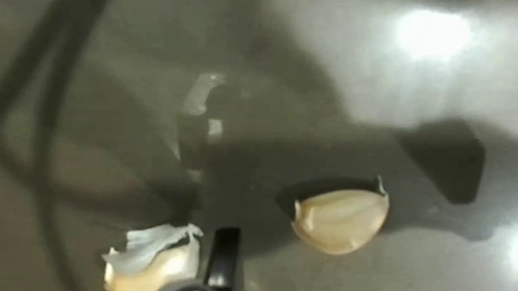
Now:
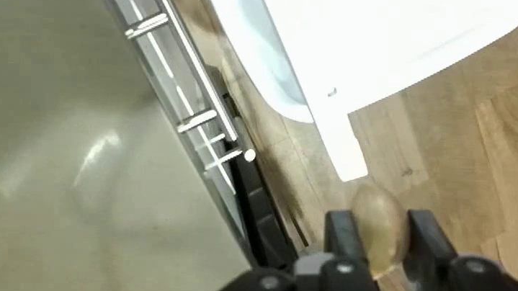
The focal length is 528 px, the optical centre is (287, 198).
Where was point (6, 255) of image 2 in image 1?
[363, 270]
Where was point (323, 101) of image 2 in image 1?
out of view
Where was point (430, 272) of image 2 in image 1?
on the gripper
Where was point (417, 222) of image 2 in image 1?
on the gripper
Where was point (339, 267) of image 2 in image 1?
on the gripper
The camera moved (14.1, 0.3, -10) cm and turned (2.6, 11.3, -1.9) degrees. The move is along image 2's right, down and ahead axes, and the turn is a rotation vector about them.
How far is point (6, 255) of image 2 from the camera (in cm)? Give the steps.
Match in image 1: (363, 270)
Lens distortion: small
With the camera's turn undone = (363, 270) rotated by (-2.6, -11.3, 1.9) degrees = (256, 295)
Shift in x = 256 - 6 = 250 px
Pixels from centre = 256 - 287 = -31 px
Depth = (focal length * move right - pixels from centre * move ahead) / shift = (528 * 14.1 - (-31) * (-10)) / 250 = (7444.8 - 310) / 250 = 7134.8 / 250 = 28.5 cm
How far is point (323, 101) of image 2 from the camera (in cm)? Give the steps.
Match in image 1: out of view, so can't triangulate
Depth by eye ~ 38.4 cm
